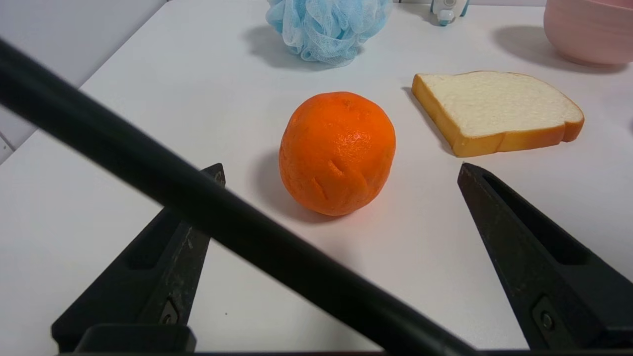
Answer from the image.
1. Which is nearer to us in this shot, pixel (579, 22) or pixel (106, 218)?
pixel (106, 218)
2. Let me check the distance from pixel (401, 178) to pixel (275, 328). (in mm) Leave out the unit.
141
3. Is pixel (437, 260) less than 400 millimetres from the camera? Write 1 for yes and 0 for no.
1
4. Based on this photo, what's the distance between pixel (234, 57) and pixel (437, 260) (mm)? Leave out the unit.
327
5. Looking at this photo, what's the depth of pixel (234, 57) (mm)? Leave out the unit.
390
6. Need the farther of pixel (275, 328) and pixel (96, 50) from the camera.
pixel (96, 50)
